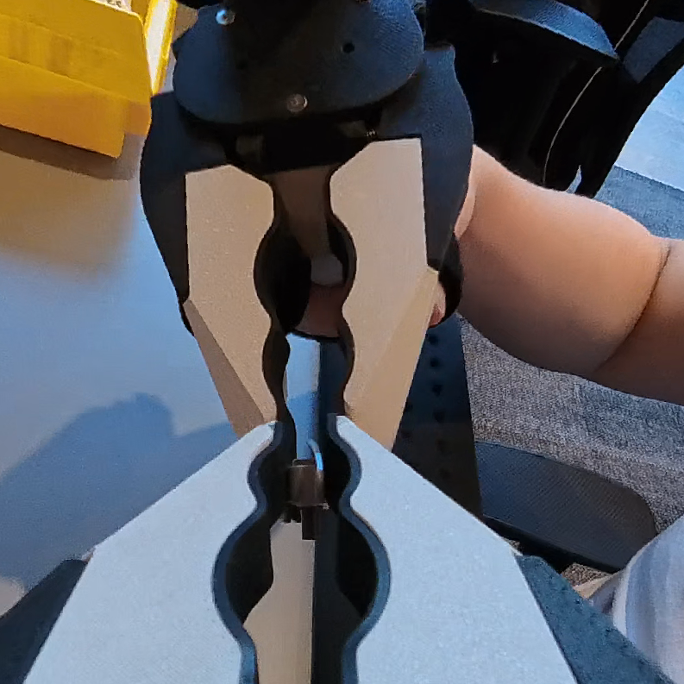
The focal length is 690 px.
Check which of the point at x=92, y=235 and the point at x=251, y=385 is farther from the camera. The point at x=92, y=235
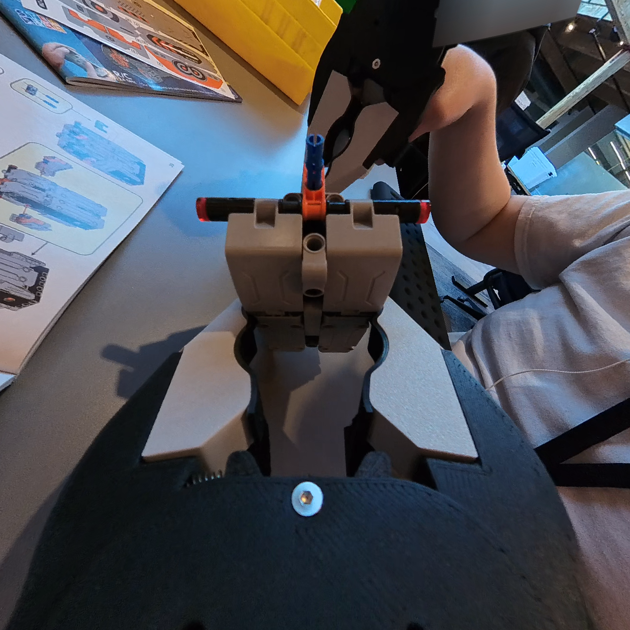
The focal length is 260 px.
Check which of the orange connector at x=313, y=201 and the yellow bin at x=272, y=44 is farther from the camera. The yellow bin
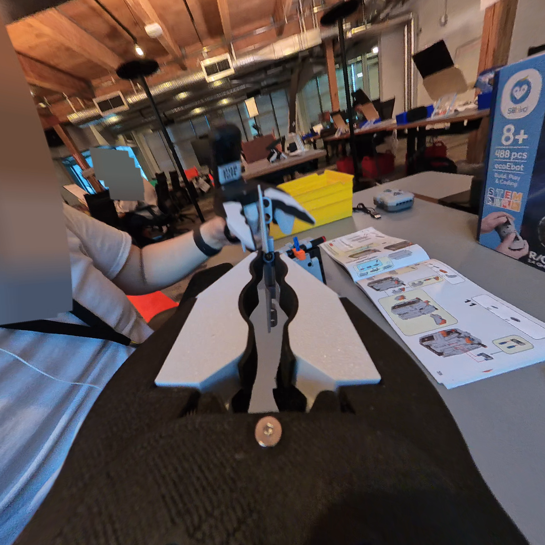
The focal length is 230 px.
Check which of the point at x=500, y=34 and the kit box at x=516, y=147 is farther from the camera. The point at x=500, y=34
